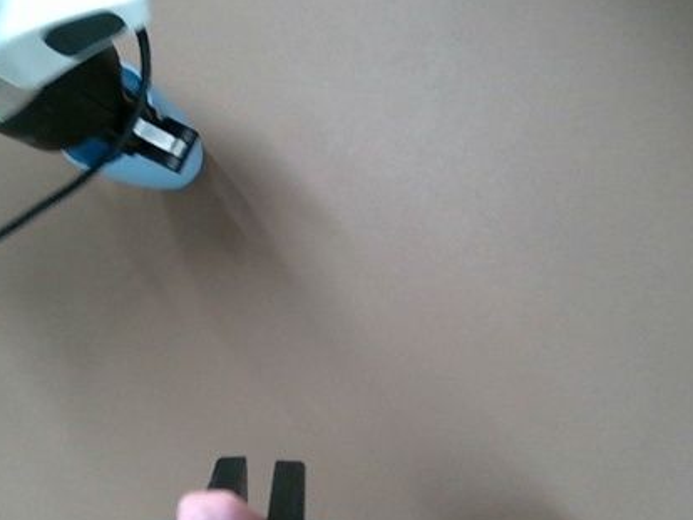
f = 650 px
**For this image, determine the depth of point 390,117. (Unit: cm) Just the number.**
51.9

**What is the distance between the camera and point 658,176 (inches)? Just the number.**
19.1

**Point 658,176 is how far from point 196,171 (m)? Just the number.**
0.346

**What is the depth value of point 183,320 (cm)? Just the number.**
53.5

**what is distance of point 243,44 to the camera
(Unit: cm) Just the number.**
54.2

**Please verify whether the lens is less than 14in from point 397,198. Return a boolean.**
false

